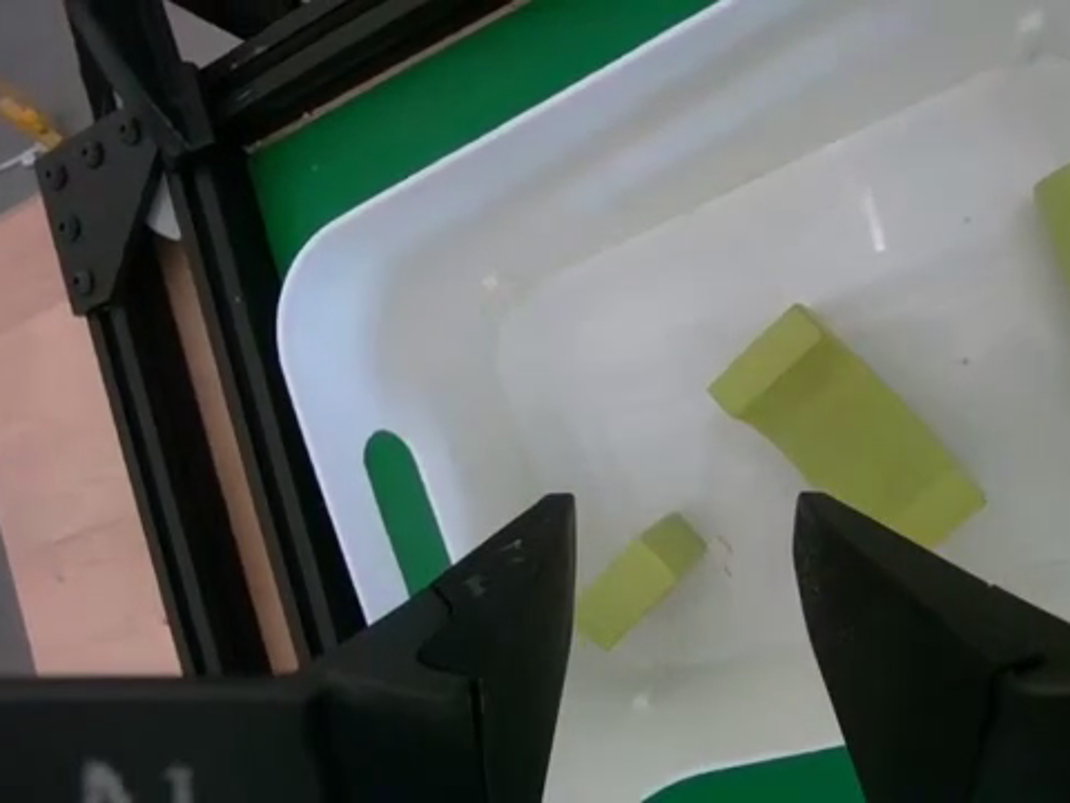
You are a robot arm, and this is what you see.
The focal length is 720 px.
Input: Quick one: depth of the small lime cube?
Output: 0.187 meters or so.
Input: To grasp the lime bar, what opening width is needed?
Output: Close to 0.029 meters.
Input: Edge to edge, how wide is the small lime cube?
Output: I'd put it at 0.017 meters.
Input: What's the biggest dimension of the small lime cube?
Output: It's 0.043 meters long.
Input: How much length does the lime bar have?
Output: 0.062 meters end to end.
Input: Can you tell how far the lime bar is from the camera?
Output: It's 0.173 meters away.
